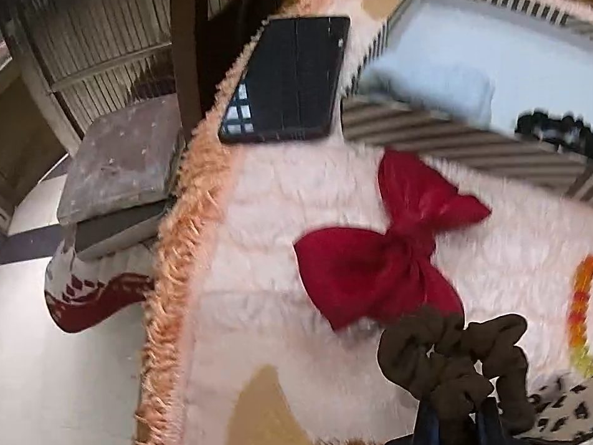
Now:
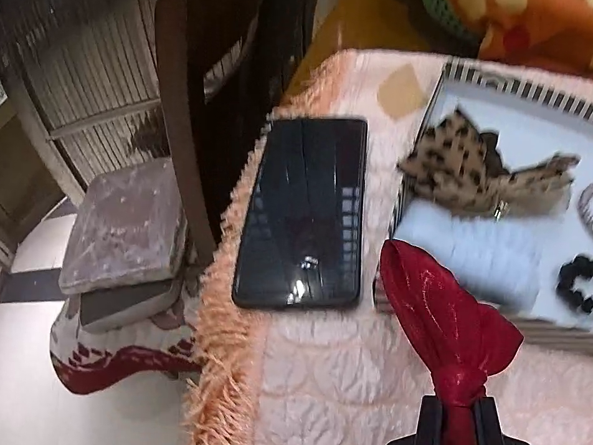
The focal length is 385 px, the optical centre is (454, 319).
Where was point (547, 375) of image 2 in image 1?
[503, 200]
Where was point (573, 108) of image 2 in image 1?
[539, 12]
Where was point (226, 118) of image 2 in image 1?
[225, 38]
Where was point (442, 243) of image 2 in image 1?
[401, 71]
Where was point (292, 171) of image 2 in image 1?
[281, 50]
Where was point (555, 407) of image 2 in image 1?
[512, 226]
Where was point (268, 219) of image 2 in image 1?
[257, 81]
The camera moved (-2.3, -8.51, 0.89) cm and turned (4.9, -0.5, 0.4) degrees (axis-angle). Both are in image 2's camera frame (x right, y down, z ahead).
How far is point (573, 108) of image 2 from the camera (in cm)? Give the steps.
Same point in image 1: (539, 12)
Lens distortion: too large to triangulate
Depth ≈ 29.1 cm
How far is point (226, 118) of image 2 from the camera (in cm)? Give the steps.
Same point in image 1: (225, 38)
Lens distortion: too large to triangulate
Depth ≈ 32.8 cm
